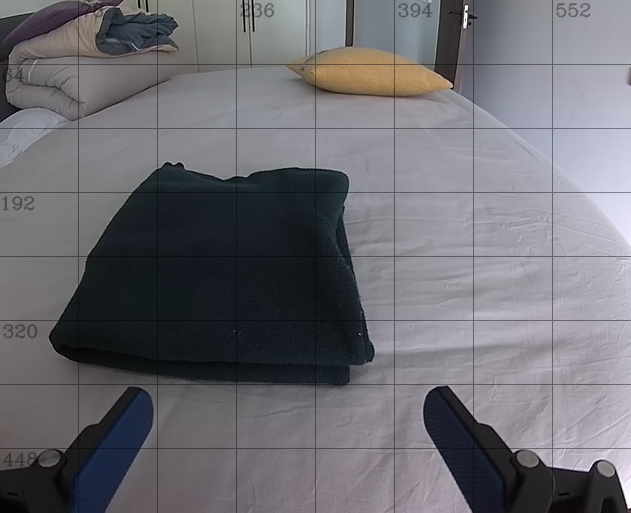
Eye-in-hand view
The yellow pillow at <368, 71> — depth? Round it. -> ~0.82 m.
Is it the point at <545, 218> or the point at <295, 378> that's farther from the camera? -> The point at <545, 218>.
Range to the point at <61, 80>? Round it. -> ~0.87 m.
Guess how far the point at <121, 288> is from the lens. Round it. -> ~0.22 m.
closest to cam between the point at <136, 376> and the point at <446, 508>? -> The point at <446, 508>.
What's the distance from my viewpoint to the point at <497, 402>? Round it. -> ~0.19 m.
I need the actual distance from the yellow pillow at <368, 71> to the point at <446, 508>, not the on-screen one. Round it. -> ~0.95 m.
